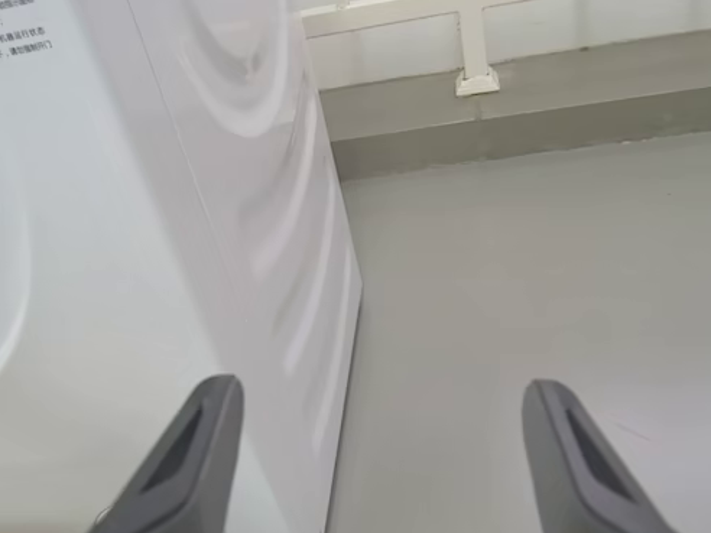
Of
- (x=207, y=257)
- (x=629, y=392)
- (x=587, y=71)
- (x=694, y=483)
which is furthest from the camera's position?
(x=587, y=71)

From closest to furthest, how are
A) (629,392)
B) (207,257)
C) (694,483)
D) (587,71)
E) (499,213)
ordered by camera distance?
(207,257) → (694,483) → (629,392) → (499,213) → (587,71)

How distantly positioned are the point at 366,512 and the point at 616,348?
0.981 ft

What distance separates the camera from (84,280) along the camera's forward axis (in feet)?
1.257

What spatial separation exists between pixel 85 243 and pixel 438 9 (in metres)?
0.805

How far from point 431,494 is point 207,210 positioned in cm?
33.2

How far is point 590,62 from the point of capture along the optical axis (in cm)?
115.0

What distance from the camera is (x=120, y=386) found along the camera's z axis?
427 millimetres

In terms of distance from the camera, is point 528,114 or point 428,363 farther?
point 528,114

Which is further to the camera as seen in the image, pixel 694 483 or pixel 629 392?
pixel 629 392

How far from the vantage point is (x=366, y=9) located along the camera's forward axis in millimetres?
1043

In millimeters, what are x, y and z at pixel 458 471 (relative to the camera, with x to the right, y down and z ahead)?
(91, 180, 615)

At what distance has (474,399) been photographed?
2.241ft

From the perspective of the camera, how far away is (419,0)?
1.031 meters

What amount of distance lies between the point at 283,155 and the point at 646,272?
451 millimetres

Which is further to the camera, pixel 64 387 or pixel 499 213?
pixel 499 213

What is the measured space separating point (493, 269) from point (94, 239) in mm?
576

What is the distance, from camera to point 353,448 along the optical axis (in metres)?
0.663

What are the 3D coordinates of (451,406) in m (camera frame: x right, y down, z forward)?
(0.094, 0.136, 0.682)

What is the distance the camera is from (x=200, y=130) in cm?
41.6

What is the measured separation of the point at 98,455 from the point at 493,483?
322mm

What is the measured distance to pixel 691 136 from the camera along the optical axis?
40.15 inches

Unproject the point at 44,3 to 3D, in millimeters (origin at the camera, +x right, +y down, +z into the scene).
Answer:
(-134, -113, 303)
